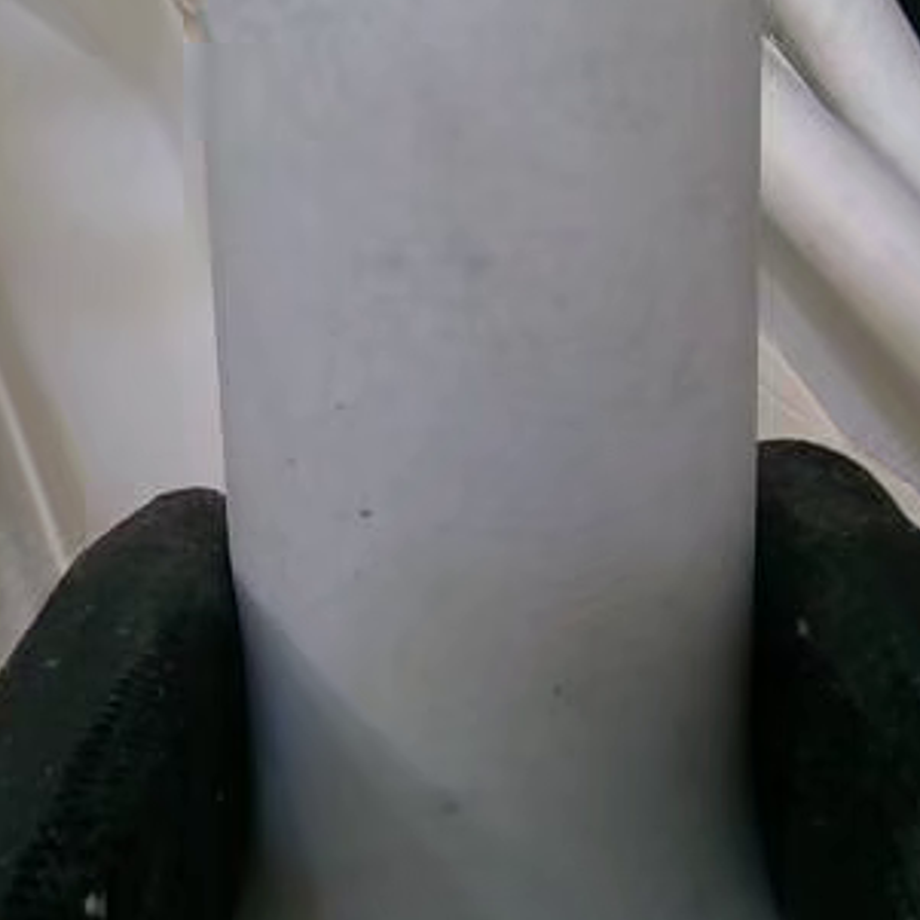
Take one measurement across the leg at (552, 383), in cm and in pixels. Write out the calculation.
Actual size ≈ 3.2 cm
Opposite edges: (220, 393), (754, 377)
Size in pixels = √((754 - 220)² + (393 - 377)²) = 534 px
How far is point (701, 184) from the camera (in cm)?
6.9
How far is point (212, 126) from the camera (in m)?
0.075
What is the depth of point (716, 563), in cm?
7.4
